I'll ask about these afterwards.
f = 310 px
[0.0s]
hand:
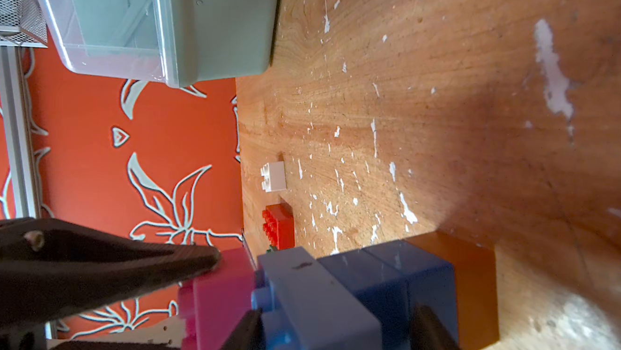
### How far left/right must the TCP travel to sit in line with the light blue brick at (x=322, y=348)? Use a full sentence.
Compared with the fingertips, the light blue brick at (x=322, y=348) sits off to the side by 0.4 centimetres left.

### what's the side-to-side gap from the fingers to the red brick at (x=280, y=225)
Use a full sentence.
In the left-right direction, the red brick at (x=280, y=225) is displaced from the claw by 6.9 centimetres left.

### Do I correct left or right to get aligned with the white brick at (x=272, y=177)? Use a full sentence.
In this image, the white brick at (x=272, y=177) sits on the gripper's left.

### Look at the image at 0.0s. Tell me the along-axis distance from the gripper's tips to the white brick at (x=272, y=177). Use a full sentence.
The approach depth from the fingertips to the white brick at (x=272, y=177) is about 25.6 centimetres.

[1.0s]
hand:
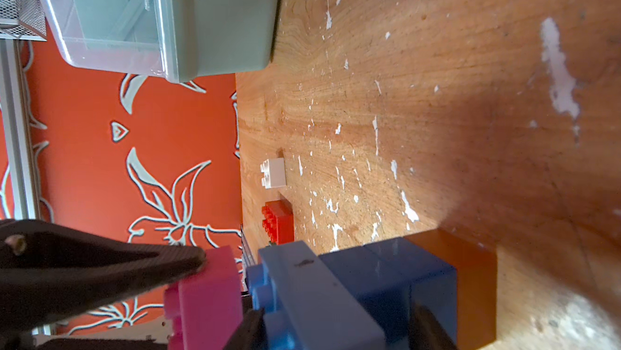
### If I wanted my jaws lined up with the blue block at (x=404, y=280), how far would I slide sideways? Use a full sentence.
Taken left-right from the claw, the blue block at (x=404, y=280) is located 2.0 centimetres right.

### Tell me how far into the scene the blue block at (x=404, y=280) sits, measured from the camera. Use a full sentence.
From the lens, the blue block at (x=404, y=280) is about 10.1 centimetres away.

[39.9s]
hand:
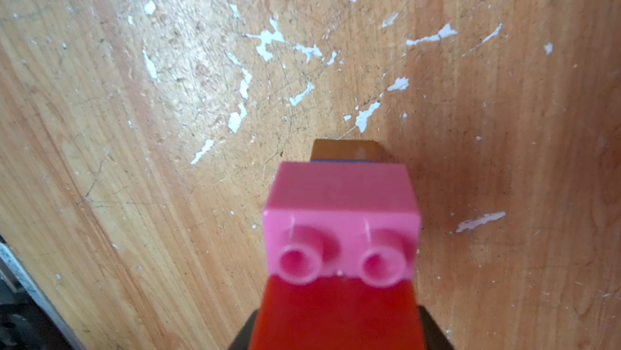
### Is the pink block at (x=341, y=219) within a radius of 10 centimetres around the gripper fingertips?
yep

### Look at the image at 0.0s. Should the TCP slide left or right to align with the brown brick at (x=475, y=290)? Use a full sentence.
To reach the brown brick at (x=475, y=290), the hand has to go right.

